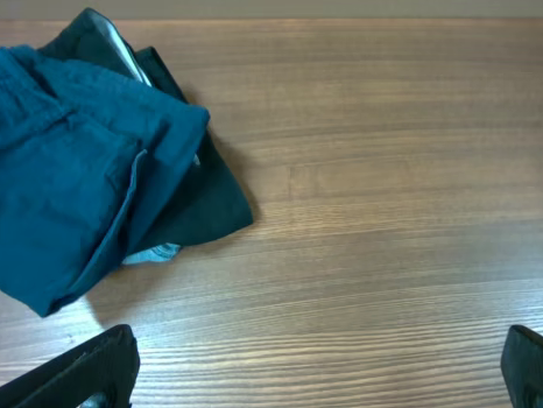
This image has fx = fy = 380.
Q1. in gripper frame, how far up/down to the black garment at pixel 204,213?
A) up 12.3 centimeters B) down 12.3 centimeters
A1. B

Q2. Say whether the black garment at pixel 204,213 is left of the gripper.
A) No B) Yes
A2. B

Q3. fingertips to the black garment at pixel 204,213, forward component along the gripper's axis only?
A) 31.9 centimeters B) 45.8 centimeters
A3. A

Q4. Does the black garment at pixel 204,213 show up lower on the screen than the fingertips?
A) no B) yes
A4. A

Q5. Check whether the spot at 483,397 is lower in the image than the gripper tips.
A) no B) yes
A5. B

